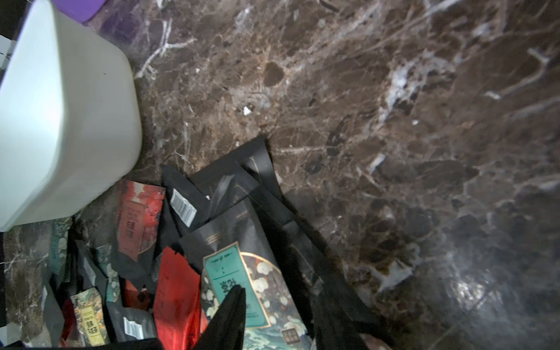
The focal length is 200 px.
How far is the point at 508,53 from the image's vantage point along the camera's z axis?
83mm

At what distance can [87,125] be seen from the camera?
15.9 cm

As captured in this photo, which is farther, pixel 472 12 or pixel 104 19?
pixel 104 19

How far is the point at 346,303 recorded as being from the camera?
0.351ft

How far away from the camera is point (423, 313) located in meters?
0.095

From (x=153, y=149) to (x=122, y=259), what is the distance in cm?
10.7

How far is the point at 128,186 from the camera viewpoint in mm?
205

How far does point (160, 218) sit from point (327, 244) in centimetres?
15.1

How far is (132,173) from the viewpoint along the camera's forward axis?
0.218 m

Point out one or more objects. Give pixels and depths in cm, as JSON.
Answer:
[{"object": "teal-labelled tea bag", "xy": [230, 272], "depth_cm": 12.7}, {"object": "white storage box", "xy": [60, 122], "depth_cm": 14.4}]

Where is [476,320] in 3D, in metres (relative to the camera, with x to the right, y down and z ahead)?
(0.088, 0.058, 0.086)

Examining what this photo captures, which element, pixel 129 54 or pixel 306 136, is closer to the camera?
pixel 306 136

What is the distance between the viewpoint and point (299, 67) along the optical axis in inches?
5.02

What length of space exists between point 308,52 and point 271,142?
5.8cm

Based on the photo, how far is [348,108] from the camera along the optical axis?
11.3 cm

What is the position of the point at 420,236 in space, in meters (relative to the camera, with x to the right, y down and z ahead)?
(0.070, 0.026, 0.096)

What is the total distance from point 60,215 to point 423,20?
400mm
